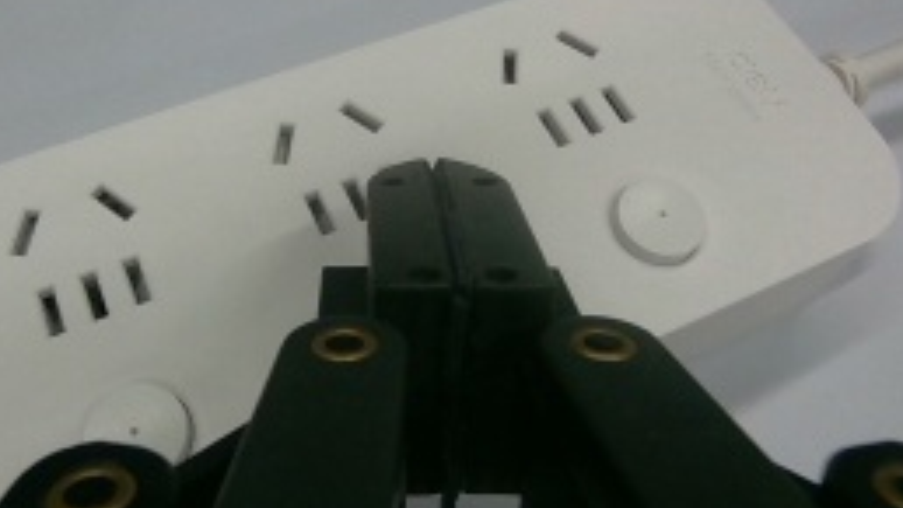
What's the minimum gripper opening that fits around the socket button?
15 millimeters
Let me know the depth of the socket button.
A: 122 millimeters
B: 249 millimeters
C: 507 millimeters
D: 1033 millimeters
A
